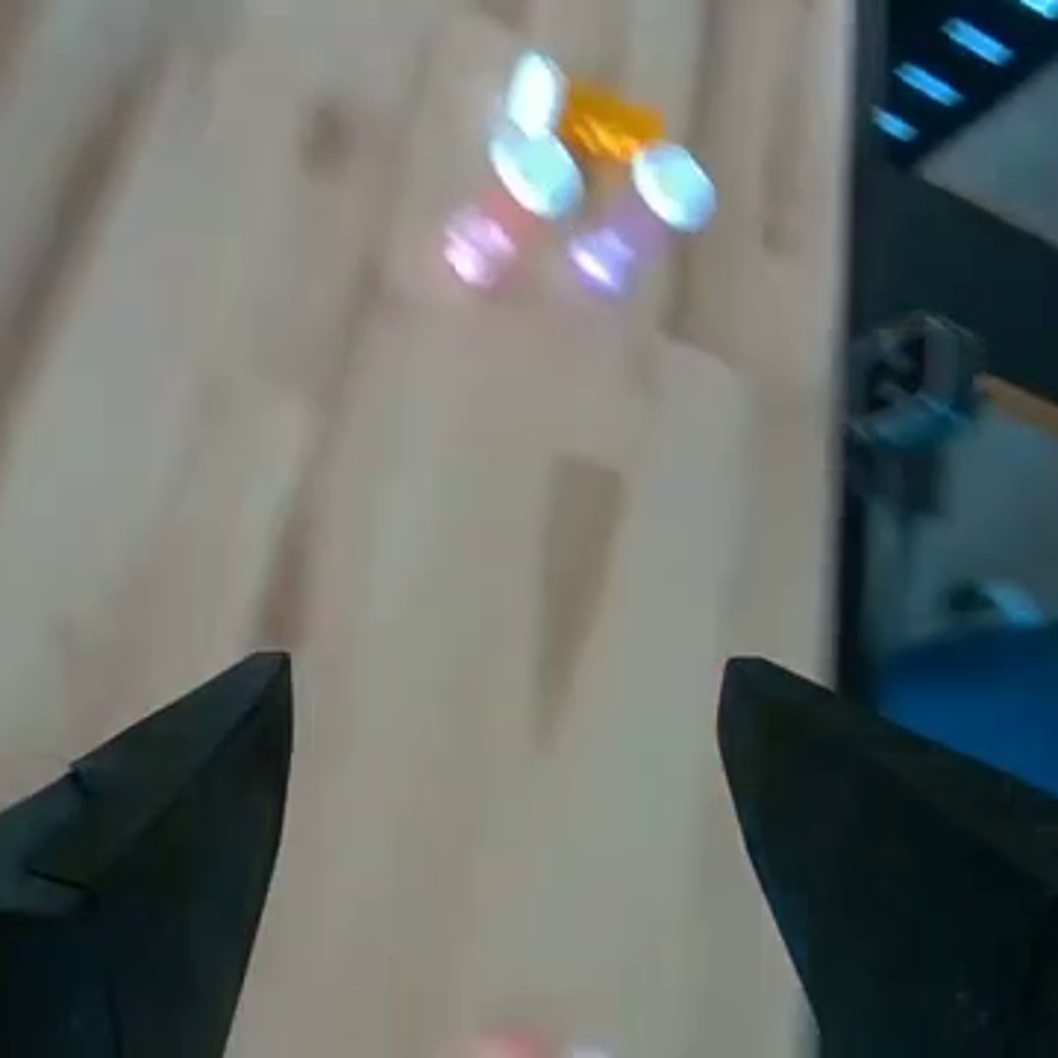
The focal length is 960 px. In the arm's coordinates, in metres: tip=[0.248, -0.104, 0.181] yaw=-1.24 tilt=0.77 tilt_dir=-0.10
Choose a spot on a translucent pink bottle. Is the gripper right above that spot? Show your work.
Translucent pink bottle: at (662, 207)
Going straight down, the gripper lands at: (217, 810)
Offset right in the image ~ 0.134 m
Offset up in the image ~ 0.212 m
Image right, in the arm's axes = (cos(yaw), sin(yaw)) = (cos(-1.24), sin(-1.24)) = (0.325, -0.946)
Image up, in the arm's axes = (-sin(yaw), cos(yaw)) = (0.946, 0.325)
Move = offset right * image right + offset up * image up = 0.134 * (0.325, -0.946) + 0.212 * (0.946, 0.325) = (0.244, -0.058) m
New position = tip + move = (0.248, -0.104) + (0.244, -0.058) = (0.492, -0.162) m
Distance to move = sqrt(0.244**2 + (-0.058)**2) = 0.251 m
Lined up (within 0.02 m)? 0.251 >= 0.02, so no
